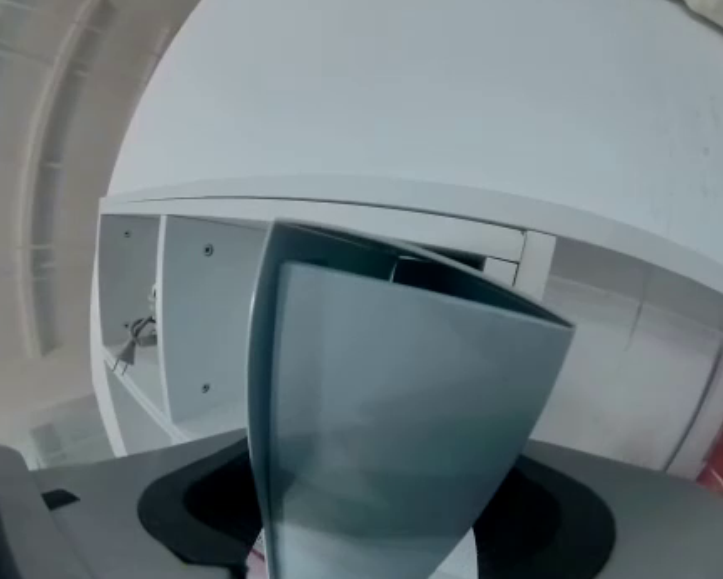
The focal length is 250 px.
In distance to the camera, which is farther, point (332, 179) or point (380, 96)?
point (380, 96)

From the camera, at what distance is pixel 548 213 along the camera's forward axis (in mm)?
100

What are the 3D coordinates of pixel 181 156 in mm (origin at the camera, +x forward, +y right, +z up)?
(581, -499, 375)

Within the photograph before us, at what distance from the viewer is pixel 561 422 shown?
0.928ft

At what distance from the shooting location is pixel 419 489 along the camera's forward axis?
0.06 meters

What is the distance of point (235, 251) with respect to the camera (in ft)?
1.03

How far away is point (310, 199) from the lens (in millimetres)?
151

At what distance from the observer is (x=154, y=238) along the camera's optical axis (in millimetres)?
443

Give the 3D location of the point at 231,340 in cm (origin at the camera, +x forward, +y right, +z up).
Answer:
(33.7, -18.7, -7.2)

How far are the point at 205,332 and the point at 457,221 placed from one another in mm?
316

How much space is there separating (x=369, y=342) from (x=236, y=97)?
0.71m

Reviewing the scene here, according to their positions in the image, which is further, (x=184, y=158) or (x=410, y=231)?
(x=184, y=158)

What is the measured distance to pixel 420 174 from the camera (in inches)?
13.24

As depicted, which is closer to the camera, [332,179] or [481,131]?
[332,179]

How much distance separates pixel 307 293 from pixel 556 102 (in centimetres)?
43.5

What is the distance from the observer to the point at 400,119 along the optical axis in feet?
1.13

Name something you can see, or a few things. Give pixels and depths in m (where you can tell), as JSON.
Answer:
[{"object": "white shelf", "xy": [343, 220]}, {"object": "board", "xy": [392, 430], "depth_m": 0.056}]

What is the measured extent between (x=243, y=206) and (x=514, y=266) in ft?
0.58
